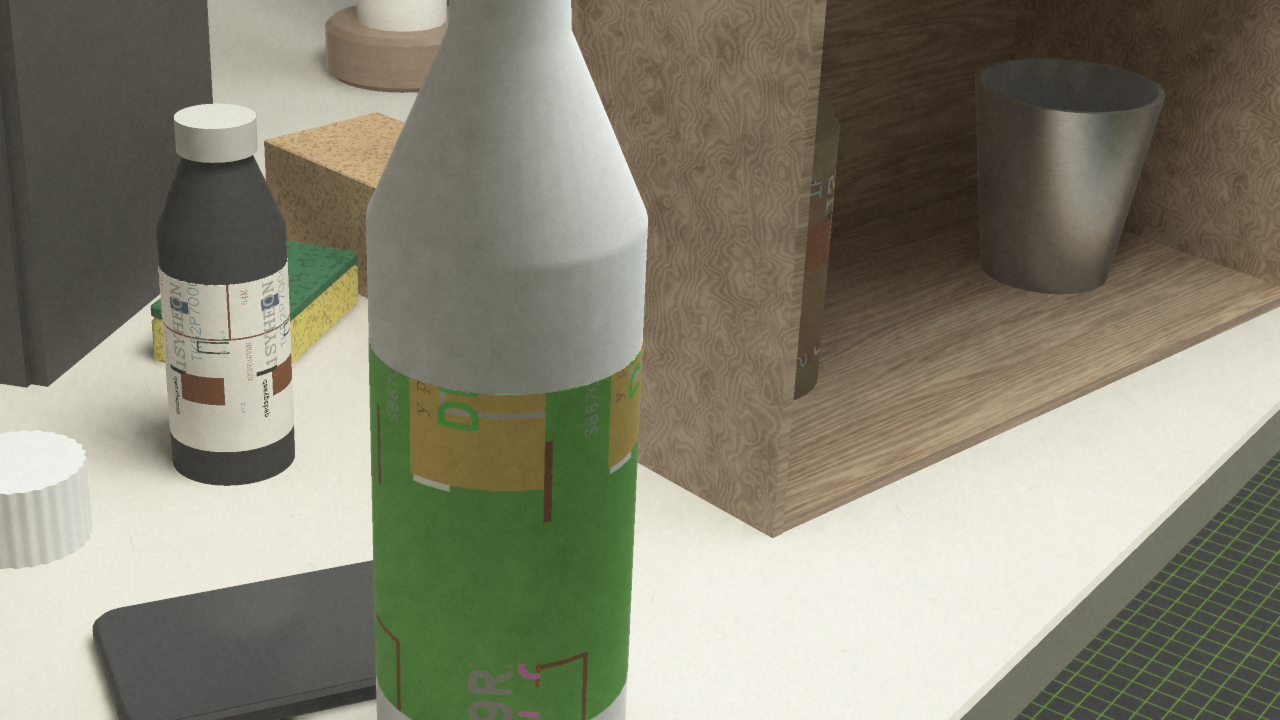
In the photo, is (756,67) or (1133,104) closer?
(756,67)

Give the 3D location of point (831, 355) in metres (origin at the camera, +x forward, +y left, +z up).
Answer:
(0.877, -0.087, 0.002)

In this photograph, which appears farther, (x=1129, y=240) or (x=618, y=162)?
(x=1129, y=240)

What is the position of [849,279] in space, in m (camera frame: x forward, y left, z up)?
(0.959, -0.104, 0.040)

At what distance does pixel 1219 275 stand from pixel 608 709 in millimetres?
536

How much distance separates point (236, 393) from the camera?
2.431 ft

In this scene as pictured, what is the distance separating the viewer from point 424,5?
121.9cm

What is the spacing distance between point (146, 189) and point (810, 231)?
31.4 cm

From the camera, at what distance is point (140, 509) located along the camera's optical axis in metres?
0.738

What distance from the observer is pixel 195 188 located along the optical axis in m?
0.714

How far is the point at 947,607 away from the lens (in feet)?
2.290

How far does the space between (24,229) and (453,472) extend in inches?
14.17

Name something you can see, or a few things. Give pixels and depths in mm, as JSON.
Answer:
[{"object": "bottle", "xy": [225, 305], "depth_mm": 725}]

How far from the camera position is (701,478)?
2.494ft

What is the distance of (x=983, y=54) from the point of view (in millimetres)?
1043

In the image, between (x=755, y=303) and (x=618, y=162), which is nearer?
(x=618, y=162)

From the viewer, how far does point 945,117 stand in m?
1.039

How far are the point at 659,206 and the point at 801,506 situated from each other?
0.129 meters
